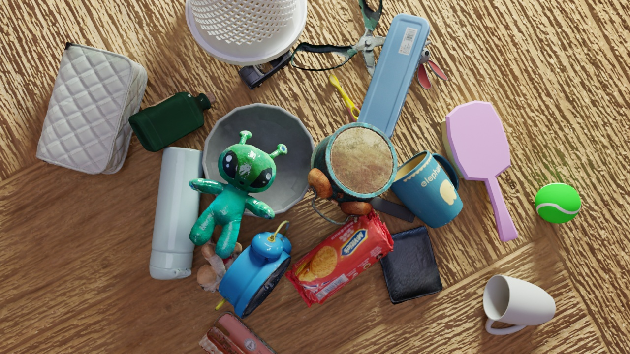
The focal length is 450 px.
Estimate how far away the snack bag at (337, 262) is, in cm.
70.2
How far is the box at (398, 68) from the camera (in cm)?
72.6
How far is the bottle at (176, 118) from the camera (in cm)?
70.6
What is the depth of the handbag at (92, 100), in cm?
71.1
